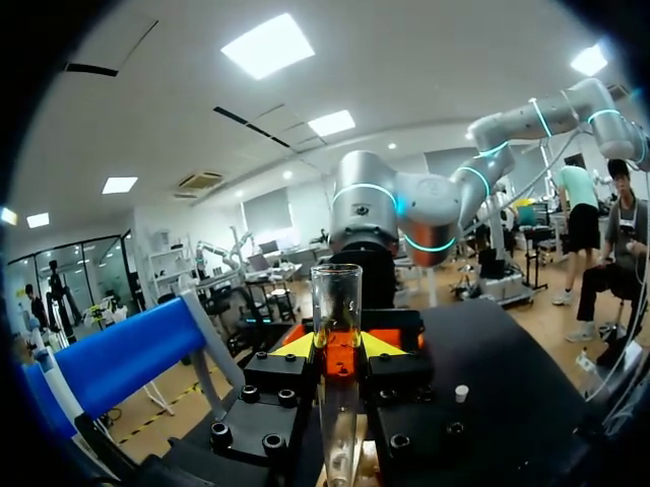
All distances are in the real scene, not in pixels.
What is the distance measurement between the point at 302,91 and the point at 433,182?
2339 mm

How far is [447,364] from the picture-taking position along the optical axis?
14.00 inches

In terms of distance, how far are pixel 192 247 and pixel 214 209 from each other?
54.29 inches

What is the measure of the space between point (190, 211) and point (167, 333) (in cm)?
547.9

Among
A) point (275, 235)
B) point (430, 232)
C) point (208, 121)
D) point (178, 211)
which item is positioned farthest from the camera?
point (275, 235)

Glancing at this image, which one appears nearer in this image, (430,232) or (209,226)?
(430,232)

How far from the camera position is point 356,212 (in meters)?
0.267

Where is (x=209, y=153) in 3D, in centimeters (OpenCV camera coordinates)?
(-188.0, -150.1, 256.6)

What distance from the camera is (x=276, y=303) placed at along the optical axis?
2617 mm

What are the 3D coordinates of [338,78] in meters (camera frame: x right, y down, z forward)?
(0.031, -1.852, 1.716)

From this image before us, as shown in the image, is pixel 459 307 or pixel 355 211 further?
pixel 459 307

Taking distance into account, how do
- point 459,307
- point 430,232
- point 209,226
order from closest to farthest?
1. point 430,232
2. point 459,307
3. point 209,226

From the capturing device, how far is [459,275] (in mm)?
3012

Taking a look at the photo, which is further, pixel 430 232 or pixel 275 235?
pixel 275 235

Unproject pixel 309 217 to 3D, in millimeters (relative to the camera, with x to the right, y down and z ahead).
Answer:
(-683, -943, 5499)

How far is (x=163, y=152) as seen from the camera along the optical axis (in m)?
1.929

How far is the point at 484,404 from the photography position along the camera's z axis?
0.218 m

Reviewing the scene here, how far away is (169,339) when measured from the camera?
179 millimetres

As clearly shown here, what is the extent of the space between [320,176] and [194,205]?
3.262 meters

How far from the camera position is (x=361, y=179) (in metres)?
0.300

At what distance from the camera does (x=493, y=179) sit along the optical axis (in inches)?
15.84

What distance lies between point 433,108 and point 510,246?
2347mm

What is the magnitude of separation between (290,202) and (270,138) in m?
2.794
